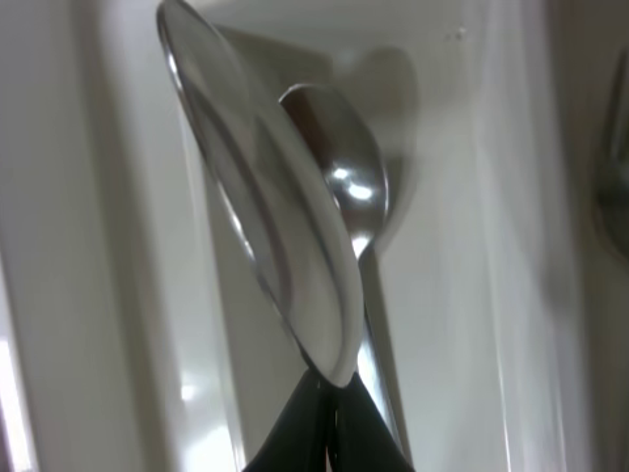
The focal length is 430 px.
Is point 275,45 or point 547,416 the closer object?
point 547,416

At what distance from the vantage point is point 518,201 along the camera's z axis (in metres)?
0.15

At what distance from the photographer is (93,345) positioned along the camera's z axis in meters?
0.21

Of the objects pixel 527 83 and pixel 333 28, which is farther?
pixel 333 28

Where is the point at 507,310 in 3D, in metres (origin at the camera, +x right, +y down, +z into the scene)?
(0.071, 0.027, 0.154)

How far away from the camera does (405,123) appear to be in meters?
0.16

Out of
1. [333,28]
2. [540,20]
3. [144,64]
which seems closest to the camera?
[540,20]

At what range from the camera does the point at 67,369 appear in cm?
20.0

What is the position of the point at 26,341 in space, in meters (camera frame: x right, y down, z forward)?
(-0.123, 0.045, 0.186)

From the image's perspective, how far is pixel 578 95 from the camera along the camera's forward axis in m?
0.14

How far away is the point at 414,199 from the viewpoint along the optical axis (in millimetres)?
162

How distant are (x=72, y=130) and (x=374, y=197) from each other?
0.509 feet

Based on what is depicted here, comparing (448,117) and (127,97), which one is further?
(127,97)

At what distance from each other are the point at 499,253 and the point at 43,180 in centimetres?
20.1

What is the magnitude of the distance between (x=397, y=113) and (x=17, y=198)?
166 millimetres

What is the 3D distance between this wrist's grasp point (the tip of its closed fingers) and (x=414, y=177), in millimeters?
94

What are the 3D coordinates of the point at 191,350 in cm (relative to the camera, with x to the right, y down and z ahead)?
(-5.9, 5.5, 20.7)

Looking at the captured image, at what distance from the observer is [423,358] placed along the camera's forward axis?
0.17 m

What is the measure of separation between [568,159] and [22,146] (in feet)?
0.73

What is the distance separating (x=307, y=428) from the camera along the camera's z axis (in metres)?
0.07

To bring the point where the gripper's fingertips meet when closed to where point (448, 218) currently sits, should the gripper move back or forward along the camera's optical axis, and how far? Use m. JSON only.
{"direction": "forward", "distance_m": 0.064}

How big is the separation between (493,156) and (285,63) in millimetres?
91

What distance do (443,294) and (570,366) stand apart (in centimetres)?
5.0

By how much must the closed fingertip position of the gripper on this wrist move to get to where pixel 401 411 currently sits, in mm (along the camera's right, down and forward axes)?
(33, 37, 78)

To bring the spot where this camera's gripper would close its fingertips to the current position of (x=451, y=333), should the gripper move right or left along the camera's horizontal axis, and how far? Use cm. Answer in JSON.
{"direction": "right", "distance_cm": 5.0}

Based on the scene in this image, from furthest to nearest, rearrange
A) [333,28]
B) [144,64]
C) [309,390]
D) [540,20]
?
[144,64] → [333,28] → [540,20] → [309,390]

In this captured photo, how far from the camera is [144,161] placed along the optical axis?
207mm
